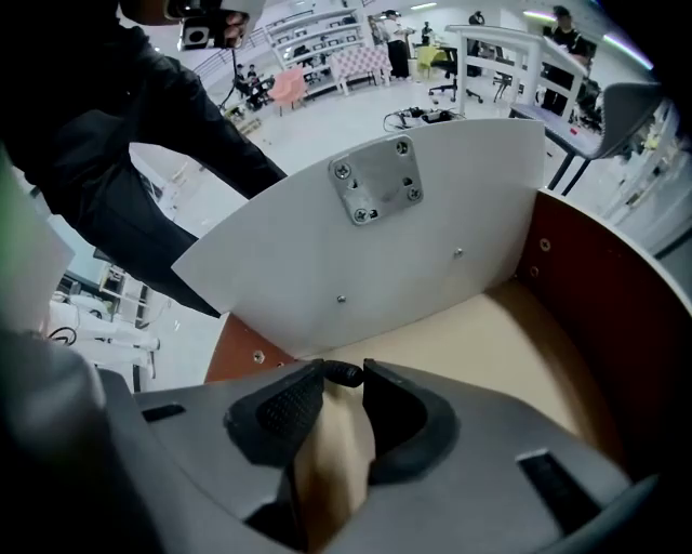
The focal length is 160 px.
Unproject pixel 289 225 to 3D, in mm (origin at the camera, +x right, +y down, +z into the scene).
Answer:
(-29, -29, 84)

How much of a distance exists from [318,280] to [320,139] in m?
1.79

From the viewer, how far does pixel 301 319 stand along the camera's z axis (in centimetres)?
13.3

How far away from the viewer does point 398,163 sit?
0.218ft

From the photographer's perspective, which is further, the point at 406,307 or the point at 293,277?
the point at 406,307

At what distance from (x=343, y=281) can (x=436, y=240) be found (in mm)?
69

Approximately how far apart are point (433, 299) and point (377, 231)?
0.09m

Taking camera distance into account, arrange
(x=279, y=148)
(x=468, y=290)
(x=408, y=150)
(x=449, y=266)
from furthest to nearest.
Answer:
(x=279, y=148) → (x=468, y=290) → (x=449, y=266) → (x=408, y=150)

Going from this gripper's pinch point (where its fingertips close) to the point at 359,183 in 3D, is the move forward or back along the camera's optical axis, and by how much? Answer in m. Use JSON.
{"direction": "back", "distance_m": 0.035}

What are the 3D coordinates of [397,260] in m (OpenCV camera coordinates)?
(0.036, -0.013, 0.106)

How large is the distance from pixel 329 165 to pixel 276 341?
15.4cm

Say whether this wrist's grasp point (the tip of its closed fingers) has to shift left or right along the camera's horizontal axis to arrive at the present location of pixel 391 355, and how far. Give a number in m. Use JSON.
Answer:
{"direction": "right", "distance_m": 0.052}

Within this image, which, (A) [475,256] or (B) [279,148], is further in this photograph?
(B) [279,148]

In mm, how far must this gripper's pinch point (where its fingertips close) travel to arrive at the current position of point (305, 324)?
43

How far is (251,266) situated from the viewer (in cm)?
9.7

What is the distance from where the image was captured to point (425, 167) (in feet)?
0.23

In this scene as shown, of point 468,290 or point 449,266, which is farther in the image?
point 468,290

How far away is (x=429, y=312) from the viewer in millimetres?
147

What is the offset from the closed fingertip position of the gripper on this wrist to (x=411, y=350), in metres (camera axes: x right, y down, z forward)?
(0.070, 0.012, 0.031)

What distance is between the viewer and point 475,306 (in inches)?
5.39

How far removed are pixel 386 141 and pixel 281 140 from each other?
2461 mm

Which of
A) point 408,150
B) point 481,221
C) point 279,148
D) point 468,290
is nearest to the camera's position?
point 408,150

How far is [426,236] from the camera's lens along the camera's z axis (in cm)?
9.6

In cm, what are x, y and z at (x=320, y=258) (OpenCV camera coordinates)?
(-1.4, -1.3, 9.9)

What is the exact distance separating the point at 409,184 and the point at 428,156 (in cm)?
1.9

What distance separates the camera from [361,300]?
0.12 m

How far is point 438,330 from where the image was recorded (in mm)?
139
